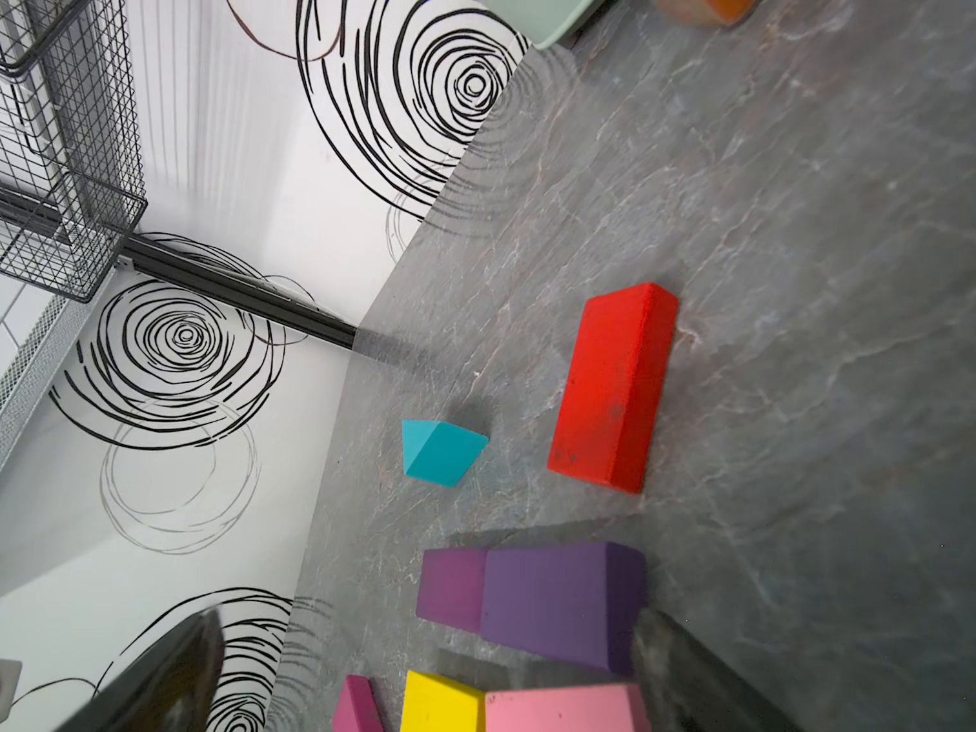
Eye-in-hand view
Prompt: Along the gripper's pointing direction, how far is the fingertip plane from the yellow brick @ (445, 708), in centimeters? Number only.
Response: 3.3

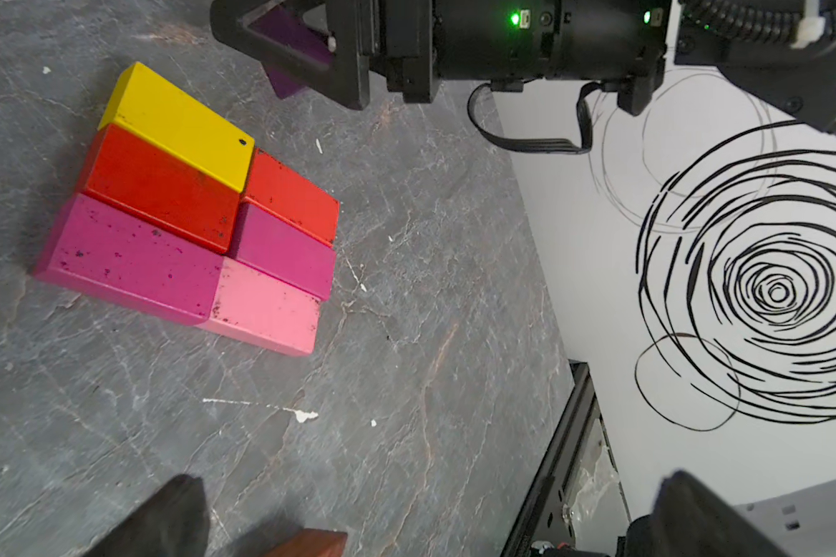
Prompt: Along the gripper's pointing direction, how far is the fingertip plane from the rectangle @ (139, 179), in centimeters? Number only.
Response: 11.6

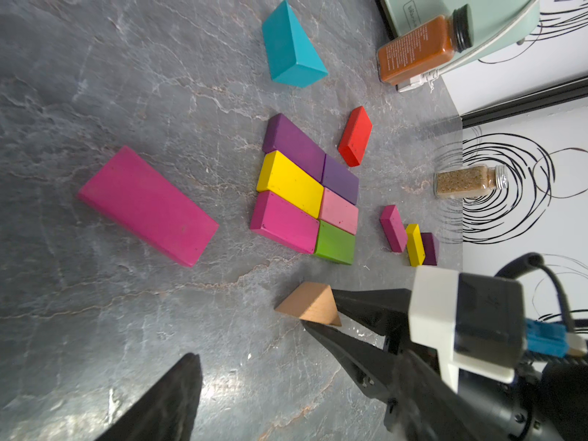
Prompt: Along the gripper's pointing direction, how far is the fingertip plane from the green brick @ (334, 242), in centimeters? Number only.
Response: 13.9

